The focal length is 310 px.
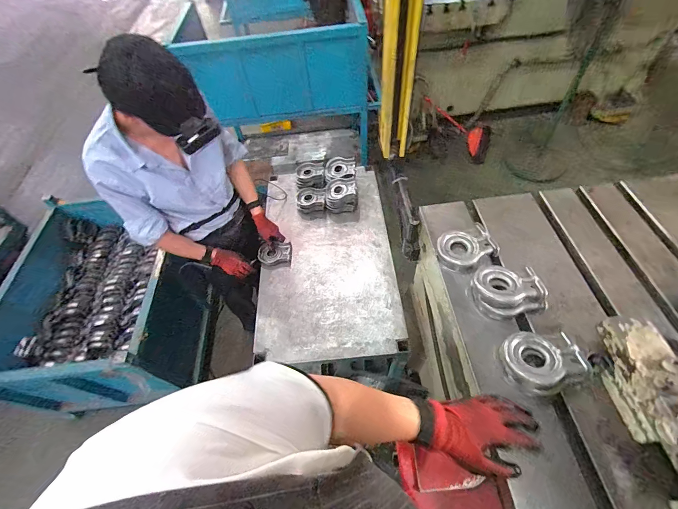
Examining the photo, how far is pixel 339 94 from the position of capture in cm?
187.6

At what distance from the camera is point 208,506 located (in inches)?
5.89

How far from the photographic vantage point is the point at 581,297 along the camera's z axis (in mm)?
643

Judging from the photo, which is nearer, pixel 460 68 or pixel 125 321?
pixel 125 321

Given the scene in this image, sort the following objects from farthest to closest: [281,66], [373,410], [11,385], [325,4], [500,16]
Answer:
[325,4] → [500,16] → [281,66] → [11,385] → [373,410]

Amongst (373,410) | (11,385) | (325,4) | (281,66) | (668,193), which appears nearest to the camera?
(373,410)

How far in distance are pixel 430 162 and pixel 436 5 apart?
3.555ft

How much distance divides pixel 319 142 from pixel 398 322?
2040mm

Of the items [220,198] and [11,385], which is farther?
[11,385]

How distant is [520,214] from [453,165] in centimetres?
207.4

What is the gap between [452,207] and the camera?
81.1 cm

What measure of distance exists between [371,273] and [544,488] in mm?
749

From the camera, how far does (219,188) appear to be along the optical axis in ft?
3.54

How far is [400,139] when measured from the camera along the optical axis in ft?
2.35

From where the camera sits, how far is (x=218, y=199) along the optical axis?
1.09 m

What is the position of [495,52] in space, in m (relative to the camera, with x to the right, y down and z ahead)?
(1.162, -1.499, 2.315)

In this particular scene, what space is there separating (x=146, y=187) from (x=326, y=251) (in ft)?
2.04

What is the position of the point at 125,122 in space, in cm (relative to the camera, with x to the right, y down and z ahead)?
(-56.7, -35.0, 83.0)

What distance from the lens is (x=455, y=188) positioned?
8.916 feet

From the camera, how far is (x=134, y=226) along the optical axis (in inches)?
38.11

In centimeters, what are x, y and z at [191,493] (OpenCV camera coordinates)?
(-7.1, 11.5, 15.0)

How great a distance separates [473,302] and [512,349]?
0.12 metres

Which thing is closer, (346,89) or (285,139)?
(346,89)
